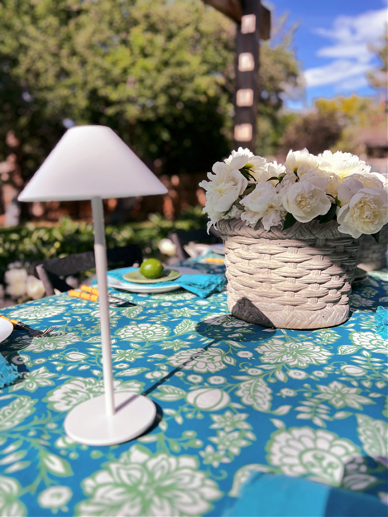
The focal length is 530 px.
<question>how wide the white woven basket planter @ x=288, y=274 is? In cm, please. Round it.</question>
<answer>24</answer>
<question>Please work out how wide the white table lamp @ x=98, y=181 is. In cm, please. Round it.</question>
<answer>19</answer>
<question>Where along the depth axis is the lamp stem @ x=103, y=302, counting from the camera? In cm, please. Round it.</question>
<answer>73</answer>
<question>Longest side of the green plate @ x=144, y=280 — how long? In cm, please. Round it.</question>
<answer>14</answer>
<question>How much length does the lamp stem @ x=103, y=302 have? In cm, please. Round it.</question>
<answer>30</answer>
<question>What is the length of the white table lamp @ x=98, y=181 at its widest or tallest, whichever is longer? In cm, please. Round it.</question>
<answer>41</answer>
